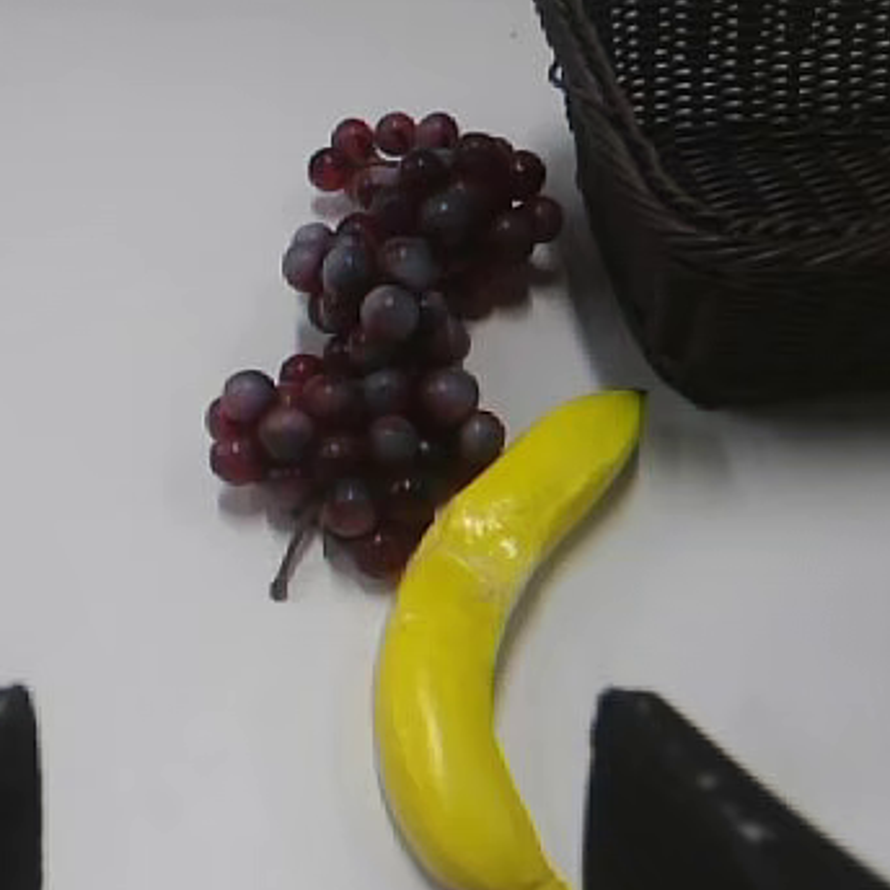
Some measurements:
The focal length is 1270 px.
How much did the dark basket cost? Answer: Can't tell from the photo
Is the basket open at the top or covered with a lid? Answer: Open at the top
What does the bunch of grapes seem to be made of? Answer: Shiny plastic, by the look of it
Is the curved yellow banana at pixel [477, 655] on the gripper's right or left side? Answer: right
